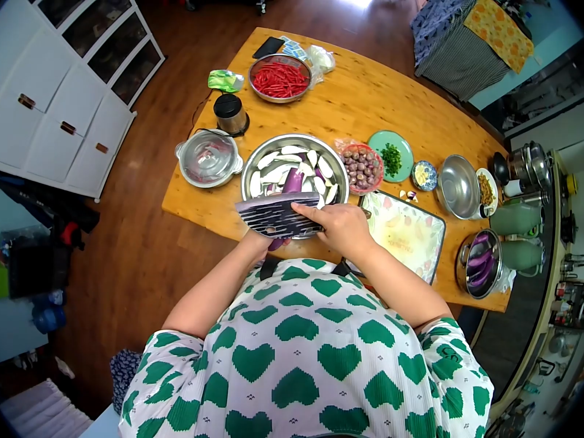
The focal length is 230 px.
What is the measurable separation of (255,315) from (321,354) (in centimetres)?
10.1

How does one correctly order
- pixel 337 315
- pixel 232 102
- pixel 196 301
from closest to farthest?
pixel 337 315 → pixel 196 301 → pixel 232 102

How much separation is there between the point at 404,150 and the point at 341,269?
0.554 m

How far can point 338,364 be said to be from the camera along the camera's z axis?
0.203m

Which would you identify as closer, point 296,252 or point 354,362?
point 354,362

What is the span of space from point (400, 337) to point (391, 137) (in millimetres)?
725

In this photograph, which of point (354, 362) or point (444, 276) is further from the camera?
point (444, 276)

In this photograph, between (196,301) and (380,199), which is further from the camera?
(380,199)

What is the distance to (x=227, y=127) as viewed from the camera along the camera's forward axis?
2.183 ft

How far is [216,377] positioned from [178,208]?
60.9cm

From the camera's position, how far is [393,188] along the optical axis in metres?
0.744

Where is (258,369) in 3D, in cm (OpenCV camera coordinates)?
(-3.1, 15.1, 18.7)

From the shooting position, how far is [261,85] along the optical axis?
0.691 metres

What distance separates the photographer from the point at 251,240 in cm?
41.6

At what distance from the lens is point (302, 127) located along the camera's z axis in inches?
28.84

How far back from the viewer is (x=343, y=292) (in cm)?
34.0

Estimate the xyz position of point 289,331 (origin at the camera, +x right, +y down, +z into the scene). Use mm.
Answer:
(-2, 128, 233)

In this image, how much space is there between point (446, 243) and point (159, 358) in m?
0.956

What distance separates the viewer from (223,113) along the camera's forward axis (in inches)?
23.20

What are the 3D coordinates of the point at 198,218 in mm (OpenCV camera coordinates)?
(-297, -1, 680)

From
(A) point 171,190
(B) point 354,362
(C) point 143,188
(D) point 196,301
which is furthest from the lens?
(C) point 143,188

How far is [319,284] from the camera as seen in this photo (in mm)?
360

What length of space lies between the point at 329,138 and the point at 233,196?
1.246 ft
